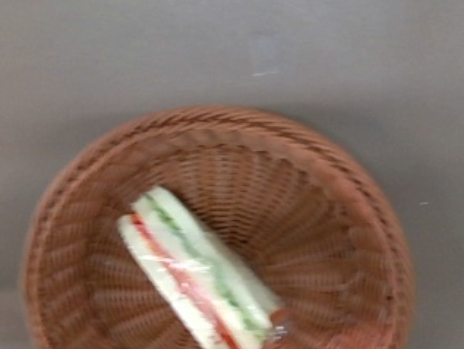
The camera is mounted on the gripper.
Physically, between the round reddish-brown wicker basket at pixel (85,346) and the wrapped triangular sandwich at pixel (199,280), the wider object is the round reddish-brown wicker basket.
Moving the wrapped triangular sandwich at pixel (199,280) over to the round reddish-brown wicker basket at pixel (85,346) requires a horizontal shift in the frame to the left.
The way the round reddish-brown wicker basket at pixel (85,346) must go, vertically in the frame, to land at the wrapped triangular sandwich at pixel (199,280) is up.
